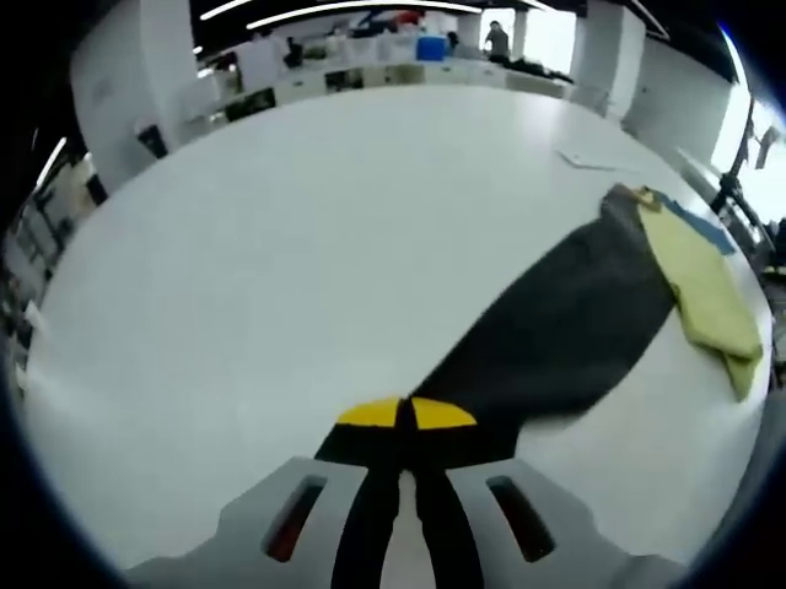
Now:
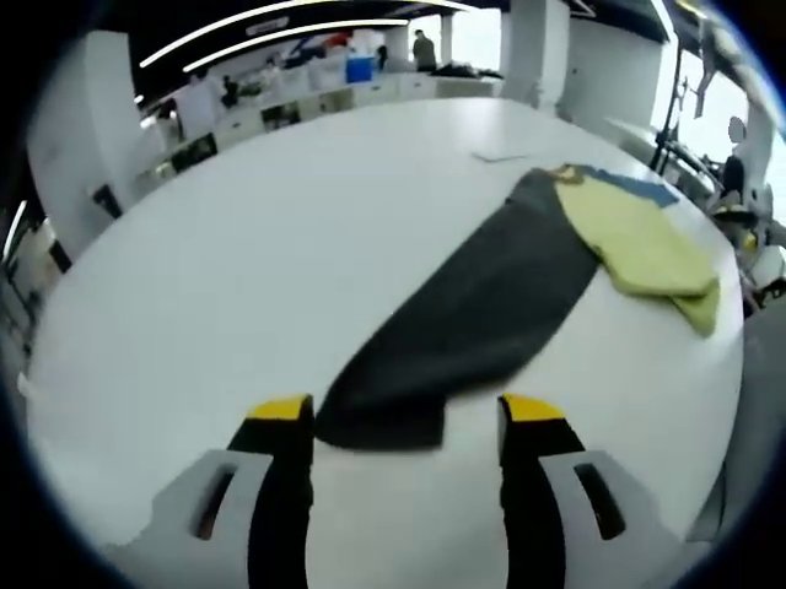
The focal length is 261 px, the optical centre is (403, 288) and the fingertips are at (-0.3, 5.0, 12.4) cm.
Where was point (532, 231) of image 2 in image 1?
[619, 253]
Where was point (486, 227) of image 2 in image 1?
[577, 238]
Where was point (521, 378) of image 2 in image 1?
[594, 413]
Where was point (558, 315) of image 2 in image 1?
[635, 351]
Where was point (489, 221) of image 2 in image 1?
[579, 232]
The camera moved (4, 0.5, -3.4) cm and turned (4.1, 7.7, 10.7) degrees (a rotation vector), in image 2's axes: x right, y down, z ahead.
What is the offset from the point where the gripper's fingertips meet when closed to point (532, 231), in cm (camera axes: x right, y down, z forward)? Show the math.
Same point in image 1: (619, 253)
Lens distortion: too large to triangulate
Depth ≈ 26.8 cm
Right of the camera ≈ 14.8 cm
Down from the camera ≈ -6.6 cm
From the fingertips = (right, down, depth) − fingertips = (14.8, -6.6, 26.8) − (-0.3, 5.0, 12.4) = (15.1, -11.6, 14.4) cm
Between the fingers? no
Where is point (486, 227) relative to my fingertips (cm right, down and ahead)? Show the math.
Same point in image 1: (577, 238)
Lens distortion: too large to triangulate
Depth ≈ 27.5 cm
Right of the camera ≈ 9.3 cm
Down from the camera ≈ -6.8 cm
From the fingertips = (right, down, depth) − fingertips = (9.3, -6.8, 27.5) − (-0.3, 5.0, 12.4) = (9.6, -11.8, 15.1) cm
Between the fingers? no
